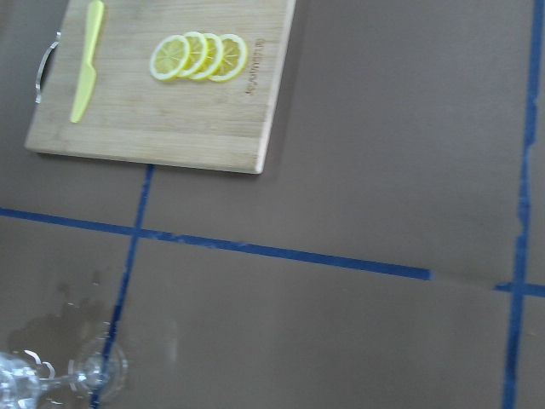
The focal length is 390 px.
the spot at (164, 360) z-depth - 42 centimetres.
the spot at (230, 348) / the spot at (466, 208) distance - 27 centimetres.
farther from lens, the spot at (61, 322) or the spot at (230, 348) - The spot at (61, 322).
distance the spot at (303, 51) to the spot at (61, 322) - 43 centimetres.
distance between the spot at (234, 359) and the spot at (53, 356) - 23 centimetres.
